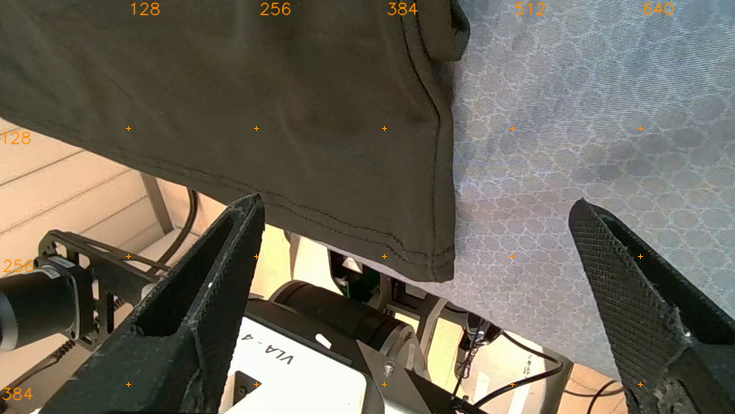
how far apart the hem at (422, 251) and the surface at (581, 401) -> about 1015 millimeters
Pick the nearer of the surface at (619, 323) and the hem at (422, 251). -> the surface at (619, 323)
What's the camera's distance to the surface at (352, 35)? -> about 133 millimeters
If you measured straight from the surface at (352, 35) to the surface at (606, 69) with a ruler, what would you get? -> about 75 millimeters
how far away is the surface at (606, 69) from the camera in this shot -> about 103 millimeters
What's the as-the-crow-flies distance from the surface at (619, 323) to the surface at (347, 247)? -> about 136 millimeters
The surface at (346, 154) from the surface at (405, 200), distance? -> about 30 millimeters
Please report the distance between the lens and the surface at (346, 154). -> about 169 millimeters
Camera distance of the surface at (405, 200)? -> about 166 millimeters
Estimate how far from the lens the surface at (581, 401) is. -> about 953 millimeters
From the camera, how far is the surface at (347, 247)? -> about 205 millimeters
